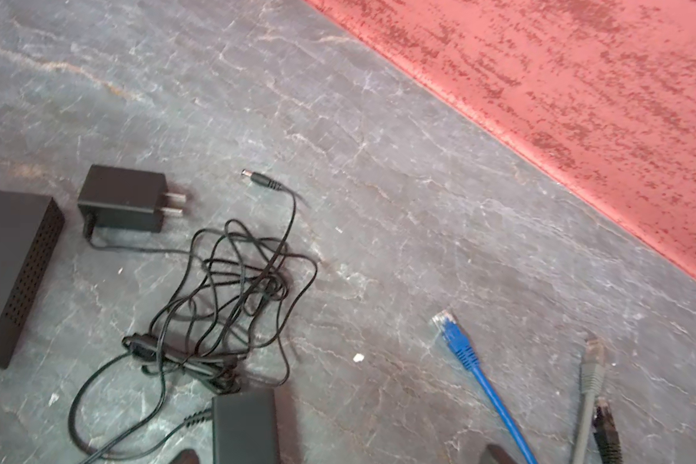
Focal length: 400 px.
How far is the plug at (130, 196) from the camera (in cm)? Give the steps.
Actual span ≈ 4.1 cm
Endpoints: (128, 169), (134, 230)
Span in the image = √((134 - 128)² + (230 - 169)²) = 61 px
Depth = focal length · actual span / span in the image = 400 · 4.1 / 61 = 26.9 cm
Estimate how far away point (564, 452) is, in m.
0.272
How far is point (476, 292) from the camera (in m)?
0.322
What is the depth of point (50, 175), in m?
0.296
